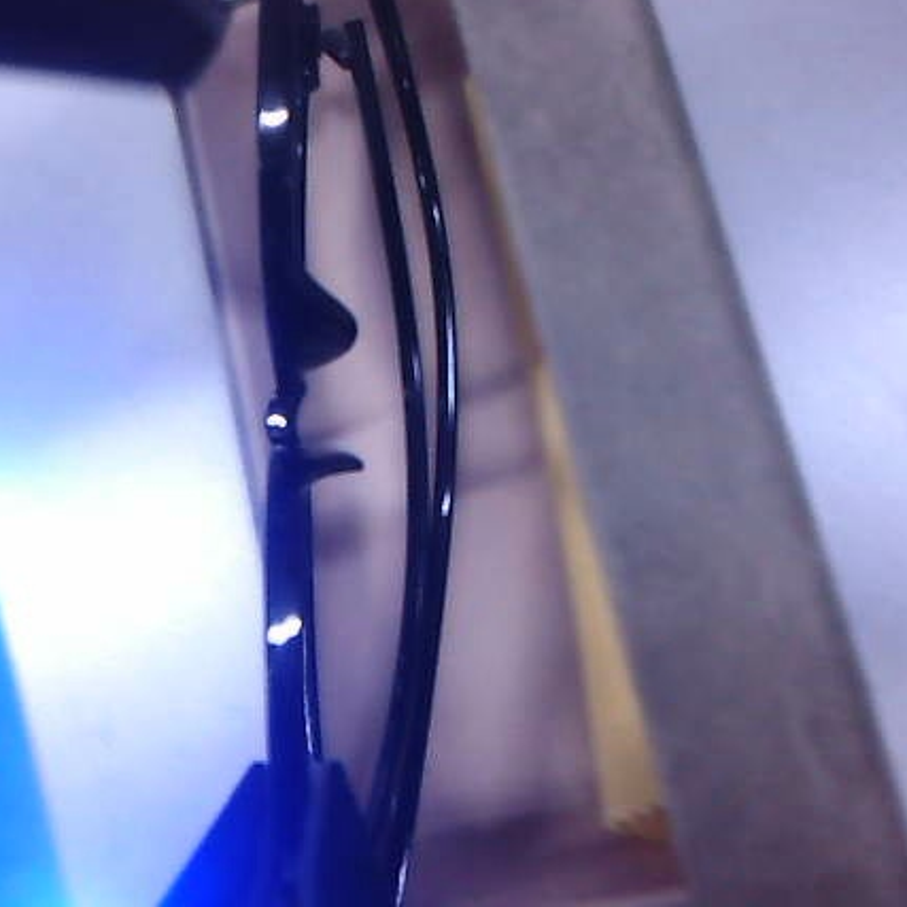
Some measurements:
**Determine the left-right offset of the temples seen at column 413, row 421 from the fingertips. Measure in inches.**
0.5 right

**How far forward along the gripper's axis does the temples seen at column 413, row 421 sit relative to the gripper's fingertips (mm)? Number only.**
75

